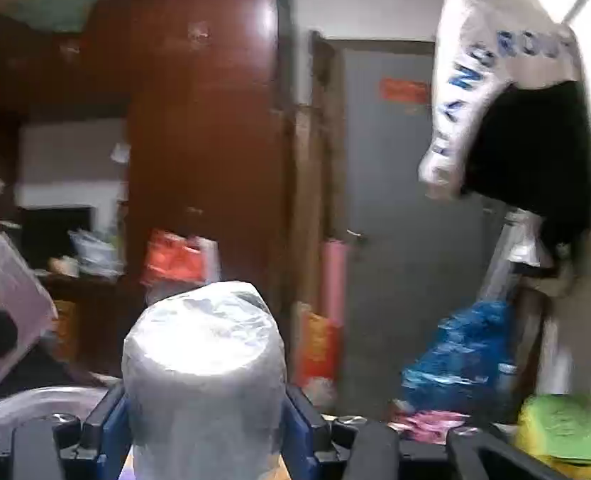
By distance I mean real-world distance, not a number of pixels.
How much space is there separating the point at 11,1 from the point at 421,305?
3.050 m

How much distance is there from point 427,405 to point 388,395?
1.264 m

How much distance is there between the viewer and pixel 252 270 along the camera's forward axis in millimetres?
2542

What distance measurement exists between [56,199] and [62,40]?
1.072m

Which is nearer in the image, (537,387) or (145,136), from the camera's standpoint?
(537,387)

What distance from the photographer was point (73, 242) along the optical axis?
2863mm

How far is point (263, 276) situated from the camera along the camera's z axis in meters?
2.535

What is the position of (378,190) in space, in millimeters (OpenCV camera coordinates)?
(437, -259, 2745)

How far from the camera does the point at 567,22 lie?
4.363 feet

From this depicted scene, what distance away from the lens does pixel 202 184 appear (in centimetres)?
258.4

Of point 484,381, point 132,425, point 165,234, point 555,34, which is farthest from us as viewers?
point 165,234

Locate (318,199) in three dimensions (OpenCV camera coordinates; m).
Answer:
(0.128, -0.218, 2.859)

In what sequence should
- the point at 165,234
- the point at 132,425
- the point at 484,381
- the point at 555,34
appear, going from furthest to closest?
the point at 165,234
the point at 484,381
the point at 555,34
the point at 132,425

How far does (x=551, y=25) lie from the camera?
131.0 centimetres

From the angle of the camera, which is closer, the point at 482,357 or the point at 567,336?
the point at 567,336

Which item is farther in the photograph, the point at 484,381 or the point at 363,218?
the point at 363,218

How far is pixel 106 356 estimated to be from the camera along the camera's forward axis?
266.8cm

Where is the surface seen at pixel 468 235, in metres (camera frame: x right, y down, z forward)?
(0.916, -0.034, 2.688)

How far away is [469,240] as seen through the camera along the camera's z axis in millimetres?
2688

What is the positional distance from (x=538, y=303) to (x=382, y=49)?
1.865 meters

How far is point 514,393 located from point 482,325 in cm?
27.6

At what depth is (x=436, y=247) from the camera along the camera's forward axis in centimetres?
270.5

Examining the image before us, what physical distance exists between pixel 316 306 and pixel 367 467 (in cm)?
274.5
